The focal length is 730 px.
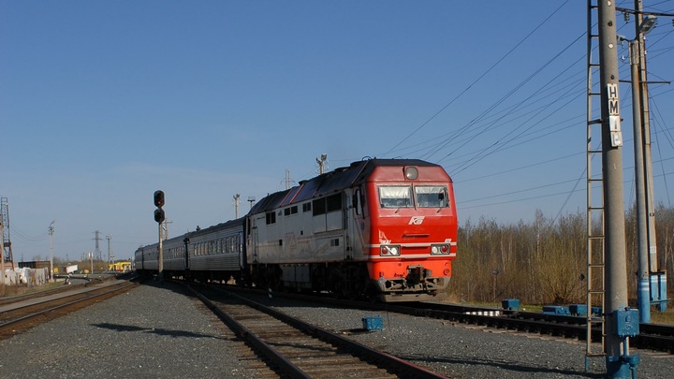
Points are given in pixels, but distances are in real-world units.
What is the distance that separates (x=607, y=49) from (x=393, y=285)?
1033 cm

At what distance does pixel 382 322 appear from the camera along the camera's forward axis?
13.9 metres

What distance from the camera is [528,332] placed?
13.0 metres

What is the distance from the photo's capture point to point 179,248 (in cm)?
5569

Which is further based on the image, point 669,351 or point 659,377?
point 669,351

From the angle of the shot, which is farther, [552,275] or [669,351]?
[552,275]

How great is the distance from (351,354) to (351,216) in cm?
876

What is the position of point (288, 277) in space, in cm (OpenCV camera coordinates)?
(-167, 305, 2536)

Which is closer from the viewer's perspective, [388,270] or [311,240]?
[388,270]

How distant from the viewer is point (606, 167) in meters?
8.44

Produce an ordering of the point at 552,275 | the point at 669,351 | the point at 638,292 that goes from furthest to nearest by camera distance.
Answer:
the point at 552,275 → the point at 638,292 → the point at 669,351

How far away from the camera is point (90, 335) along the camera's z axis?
14.3 meters

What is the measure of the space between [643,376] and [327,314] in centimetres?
944

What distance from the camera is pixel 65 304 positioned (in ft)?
79.7

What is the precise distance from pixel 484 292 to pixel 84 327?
20.5 m

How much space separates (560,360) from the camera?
31.0 ft

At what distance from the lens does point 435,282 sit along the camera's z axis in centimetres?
1833

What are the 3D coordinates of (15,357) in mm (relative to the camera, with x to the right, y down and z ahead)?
(-5080, 2647, 11547)

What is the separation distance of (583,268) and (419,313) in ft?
39.2

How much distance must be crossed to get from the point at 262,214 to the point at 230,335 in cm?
1534

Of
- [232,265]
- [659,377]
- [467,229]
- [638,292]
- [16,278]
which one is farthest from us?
[16,278]

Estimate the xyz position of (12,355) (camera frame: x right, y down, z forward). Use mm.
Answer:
(-5235, 2674, 11797)

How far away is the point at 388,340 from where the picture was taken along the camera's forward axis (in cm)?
1220
